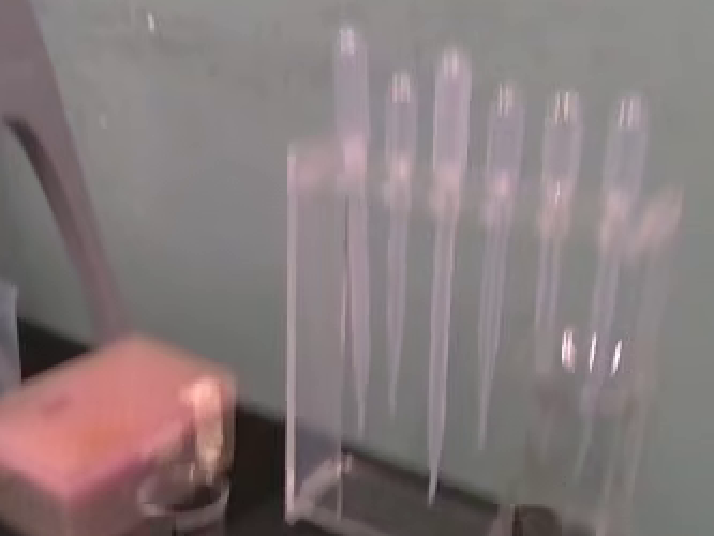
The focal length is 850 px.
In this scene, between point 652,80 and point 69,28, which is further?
point 69,28

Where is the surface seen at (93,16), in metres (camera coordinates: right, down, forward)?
(-0.279, -0.267, 0.866)

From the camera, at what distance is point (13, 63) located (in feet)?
1.311

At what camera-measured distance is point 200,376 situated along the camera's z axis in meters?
0.454

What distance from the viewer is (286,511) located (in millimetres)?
431

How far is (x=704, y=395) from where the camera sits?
2.118 feet

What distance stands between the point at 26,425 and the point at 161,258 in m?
0.526

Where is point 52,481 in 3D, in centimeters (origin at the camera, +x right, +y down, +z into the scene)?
(-13.9, 9.7, 37.7)

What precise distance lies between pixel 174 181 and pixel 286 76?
7.47 inches

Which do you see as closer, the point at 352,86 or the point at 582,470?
the point at 582,470

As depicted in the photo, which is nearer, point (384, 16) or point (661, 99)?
point (661, 99)

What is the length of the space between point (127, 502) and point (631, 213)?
0.871ft

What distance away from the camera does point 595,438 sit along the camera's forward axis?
0.279 metres

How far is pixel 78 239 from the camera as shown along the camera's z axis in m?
0.467

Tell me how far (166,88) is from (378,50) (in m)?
0.251

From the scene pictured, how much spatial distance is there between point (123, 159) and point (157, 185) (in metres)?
0.054

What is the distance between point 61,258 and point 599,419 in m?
0.843

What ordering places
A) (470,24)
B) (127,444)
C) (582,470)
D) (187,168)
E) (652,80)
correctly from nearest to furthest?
(582,470) → (127,444) → (652,80) → (470,24) → (187,168)

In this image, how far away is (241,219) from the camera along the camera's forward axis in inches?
33.15

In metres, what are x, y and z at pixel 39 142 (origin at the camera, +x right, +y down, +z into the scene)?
(-0.165, -0.065, 0.425)

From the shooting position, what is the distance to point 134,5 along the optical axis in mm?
831

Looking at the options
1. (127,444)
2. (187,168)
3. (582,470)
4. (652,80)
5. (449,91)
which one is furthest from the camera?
(187,168)

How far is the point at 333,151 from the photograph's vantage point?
381 mm
